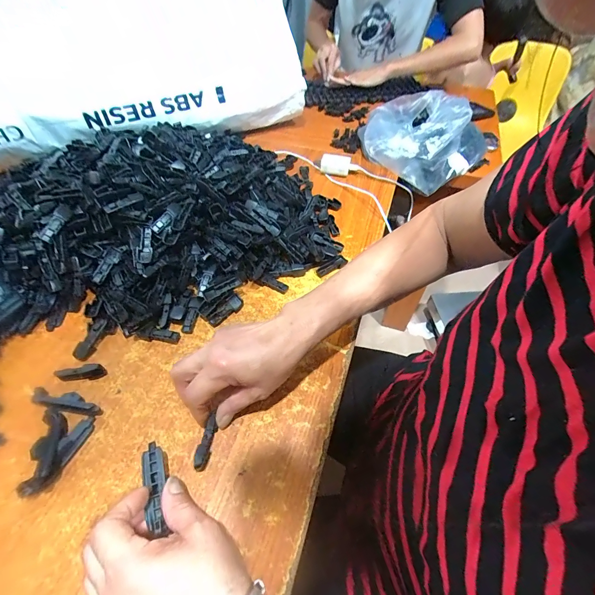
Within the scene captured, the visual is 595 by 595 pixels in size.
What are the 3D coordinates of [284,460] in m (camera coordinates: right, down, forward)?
(-0.013, 0.157, 0.311)

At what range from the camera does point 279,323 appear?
0.317m

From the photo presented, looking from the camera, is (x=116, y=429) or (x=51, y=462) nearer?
(x=51, y=462)

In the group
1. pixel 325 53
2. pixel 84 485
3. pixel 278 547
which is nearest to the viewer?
pixel 278 547

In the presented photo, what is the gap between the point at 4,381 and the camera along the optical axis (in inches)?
14.13

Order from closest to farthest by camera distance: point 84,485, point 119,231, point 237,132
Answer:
point 84,485
point 119,231
point 237,132

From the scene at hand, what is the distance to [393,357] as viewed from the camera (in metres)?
0.512

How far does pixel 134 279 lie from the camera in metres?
0.405

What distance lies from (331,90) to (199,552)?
1.010 metres

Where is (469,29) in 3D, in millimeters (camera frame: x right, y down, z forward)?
(438, -681, 822)

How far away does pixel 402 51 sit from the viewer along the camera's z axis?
0.957 m

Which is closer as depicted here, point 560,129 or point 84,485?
point 560,129

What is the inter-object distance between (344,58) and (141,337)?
1081 mm

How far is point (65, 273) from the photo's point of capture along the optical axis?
40.1 centimetres

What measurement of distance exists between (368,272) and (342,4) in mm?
1073

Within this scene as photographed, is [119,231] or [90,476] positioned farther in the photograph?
[119,231]

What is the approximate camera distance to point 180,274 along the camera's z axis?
42.5 centimetres

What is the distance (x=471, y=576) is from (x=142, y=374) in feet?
1.108

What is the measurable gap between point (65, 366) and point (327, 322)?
0.308 meters

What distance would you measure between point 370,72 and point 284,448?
97.6cm

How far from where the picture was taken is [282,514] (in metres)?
0.284

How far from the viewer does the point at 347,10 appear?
3.202ft

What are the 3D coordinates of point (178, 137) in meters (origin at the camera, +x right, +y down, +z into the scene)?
(-0.188, -0.253, 0.511)
